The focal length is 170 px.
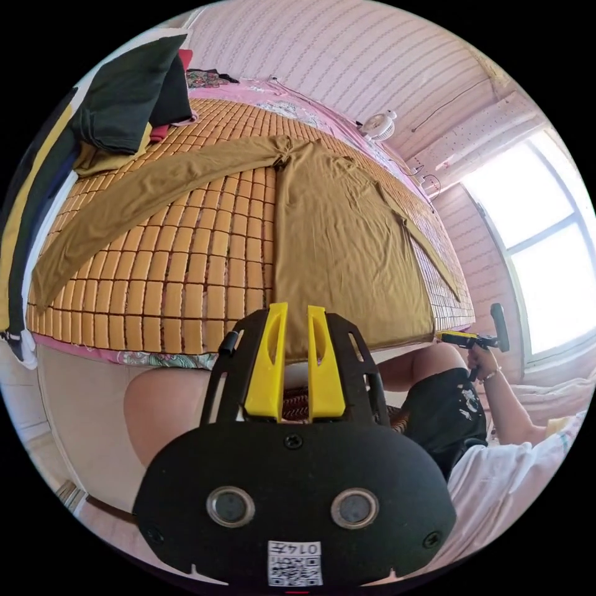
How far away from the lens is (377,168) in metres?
0.589

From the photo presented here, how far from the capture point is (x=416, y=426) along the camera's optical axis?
241mm

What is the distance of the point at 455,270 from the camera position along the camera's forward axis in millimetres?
698

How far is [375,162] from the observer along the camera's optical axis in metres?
0.614

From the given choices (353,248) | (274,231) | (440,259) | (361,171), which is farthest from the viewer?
(440,259)

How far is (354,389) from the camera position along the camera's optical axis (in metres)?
0.066

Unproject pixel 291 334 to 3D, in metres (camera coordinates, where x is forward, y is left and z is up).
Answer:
(0.206, 0.009, -0.037)

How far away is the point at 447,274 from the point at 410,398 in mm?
538

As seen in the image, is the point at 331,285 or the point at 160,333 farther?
the point at 331,285

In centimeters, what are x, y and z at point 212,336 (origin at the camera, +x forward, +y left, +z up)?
(16.6, 9.0, -3.4)

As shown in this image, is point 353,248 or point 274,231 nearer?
point 274,231

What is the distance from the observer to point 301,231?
25.6cm

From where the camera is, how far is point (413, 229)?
1.620 feet

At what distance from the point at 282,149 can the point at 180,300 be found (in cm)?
40.2

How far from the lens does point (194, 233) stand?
18.1 centimetres

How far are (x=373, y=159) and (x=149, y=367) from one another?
3.409ft

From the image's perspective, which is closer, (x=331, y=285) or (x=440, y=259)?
(x=331, y=285)

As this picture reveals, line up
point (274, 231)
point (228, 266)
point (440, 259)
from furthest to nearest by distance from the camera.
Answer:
point (440, 259)
point (274, 231)
point (228, 266)

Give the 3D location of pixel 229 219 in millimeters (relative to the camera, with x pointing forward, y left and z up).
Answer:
(206, 93, 111)

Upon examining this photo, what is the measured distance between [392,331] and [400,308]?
0.190 feet

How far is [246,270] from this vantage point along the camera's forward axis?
20.1 centimetres

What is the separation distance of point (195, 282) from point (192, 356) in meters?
0.079

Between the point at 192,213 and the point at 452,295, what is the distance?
852 mm
